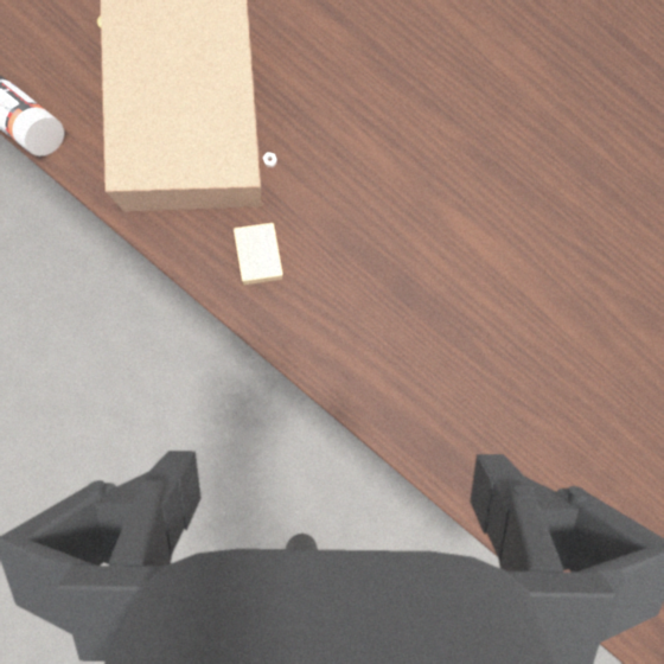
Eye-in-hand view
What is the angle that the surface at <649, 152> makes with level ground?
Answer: 0°
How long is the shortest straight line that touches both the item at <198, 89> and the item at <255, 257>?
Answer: 3 centimetres
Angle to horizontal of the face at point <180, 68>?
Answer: 0°
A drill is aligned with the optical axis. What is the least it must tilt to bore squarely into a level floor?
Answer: 10°
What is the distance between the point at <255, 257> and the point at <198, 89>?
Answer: 19 centimetres
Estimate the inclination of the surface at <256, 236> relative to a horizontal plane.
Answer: 0°
